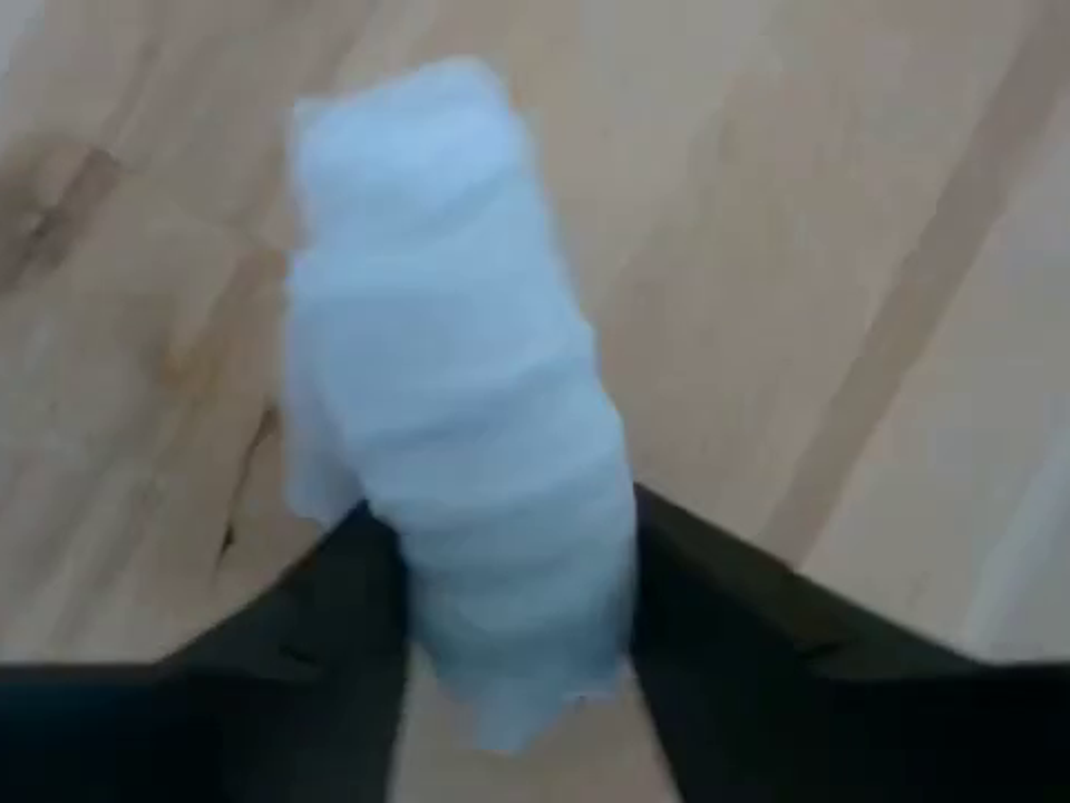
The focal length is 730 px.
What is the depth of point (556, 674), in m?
0.085
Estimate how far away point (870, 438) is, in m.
0.118
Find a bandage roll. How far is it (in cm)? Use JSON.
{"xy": [460, 382], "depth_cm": 7.6}
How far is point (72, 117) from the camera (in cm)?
8.7
